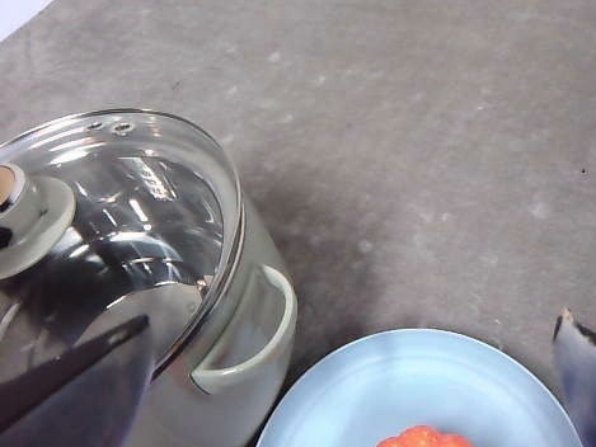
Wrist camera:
Input: In the image, should the lid near (x=118, y=202) move up or down to reach the blue plate near (x=389, y=381)?
Output: down
Input: To back off from the blue plate near (x=389, y=381), should the gripper slide right or left?
Output: left
Input: which way does the blue plate near (x=389, y=381) need to move to get to the lid near (x=118, y=202)? left or right?
Output: left
